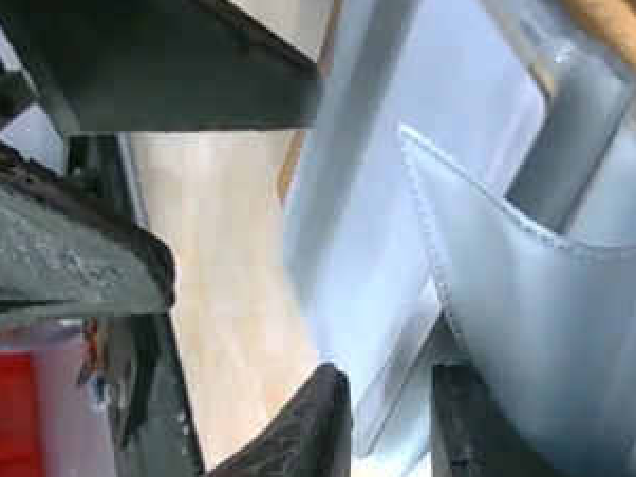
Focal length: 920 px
For my depth test, please say which of the surface at x=461, y=440 and the surface at x=229, y=93 is the farther object. Use a full sentence. -> Of the pair the surface at x=461, y=440 and the surface at x=229, y=93, the one farther out is the surface at x=229, y=93.
Let me know the depth of the surface at x=89, y=395. Use a full sentence. -> The depth at the surface at x=89, y=395 is 0.505 m.
From this vantage point, how far off is the surface at x=301, y=266? Use a full sentence. -> The depth at the surface at x=301, y=266 is 0.195 m.
Tell me the distance between the camera and the surface at x=394, y=155. Use a full sentence. -> The surface at x=394, y=155 is at a depth of 0.152 m.
is the surface at x=478, y=89 further away than 0.06 m from cam
Yes or no? -> yes
Can you tell how far the surface at x=624, y=5 is from the camera? Use a full sentence. -> The image puts the surface at x=624, y=5 at a depth of 0.109 m.
